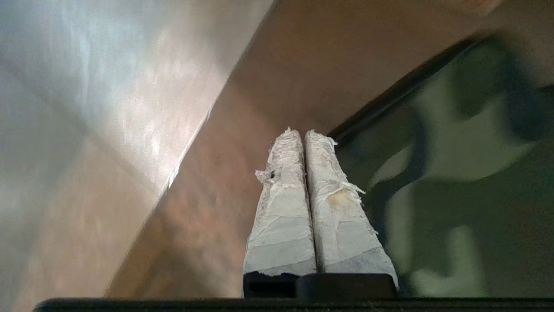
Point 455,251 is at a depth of 23.2 centimetres.
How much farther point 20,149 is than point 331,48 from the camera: 20.8 centimetres.
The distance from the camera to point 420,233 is 24.3 centimetres.
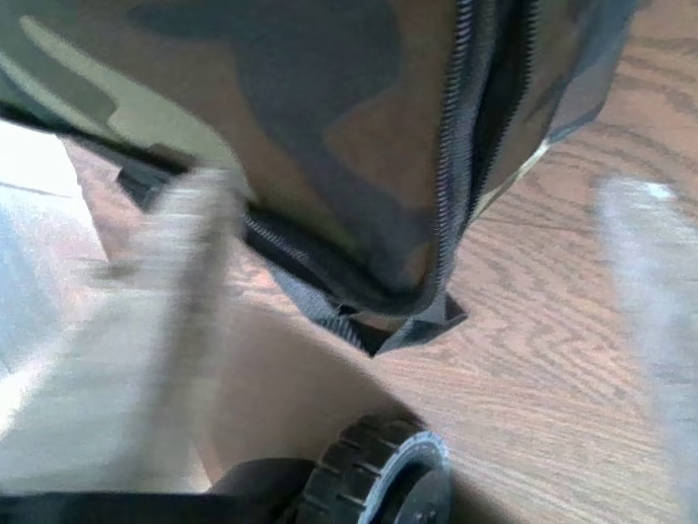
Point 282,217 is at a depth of 24.5 centimetres.
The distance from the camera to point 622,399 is 39.0 centimetres.
